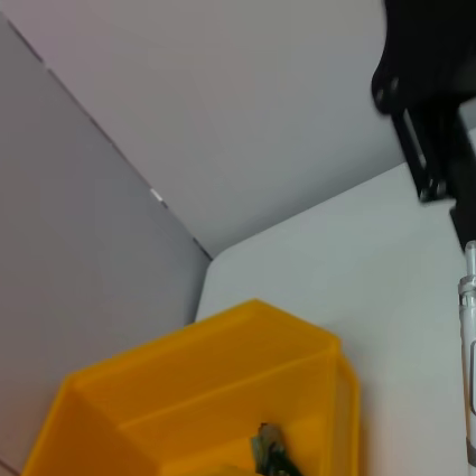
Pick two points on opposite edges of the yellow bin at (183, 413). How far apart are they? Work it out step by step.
Physical size ≈ 23.6 cm
Edge pixels: (46, 418), (361, 418)
Apparent size = 361 − 46 = 315 px
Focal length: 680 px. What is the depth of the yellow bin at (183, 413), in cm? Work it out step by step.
Depth = focal length × physical size / apparent size = 680 × 23.6 / 315 = 50.9 cm
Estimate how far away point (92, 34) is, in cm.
70.5
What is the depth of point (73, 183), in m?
0.683
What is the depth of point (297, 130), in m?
0.773
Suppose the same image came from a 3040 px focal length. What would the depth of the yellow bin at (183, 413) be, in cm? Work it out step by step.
Depth = focal length × physical size / apparent size = 3040 × 23.6 / 315 = 227.8 cm
